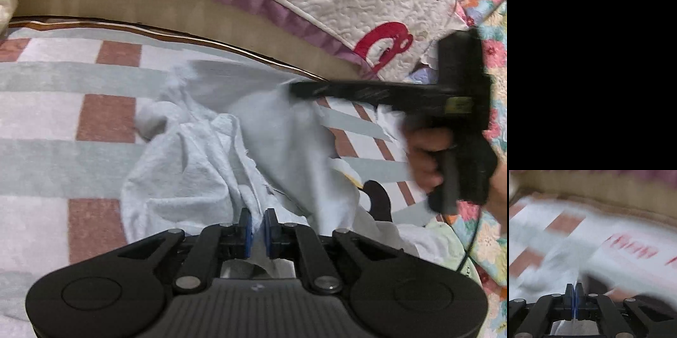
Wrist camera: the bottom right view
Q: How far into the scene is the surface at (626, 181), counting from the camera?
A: 344 mm.
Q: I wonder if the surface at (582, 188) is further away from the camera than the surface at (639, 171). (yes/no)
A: Yes.
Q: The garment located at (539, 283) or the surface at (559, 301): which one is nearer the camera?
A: The surface at (559, 301).
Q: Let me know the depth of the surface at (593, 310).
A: 93 mm.
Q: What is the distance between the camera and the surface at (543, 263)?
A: 316 mm.
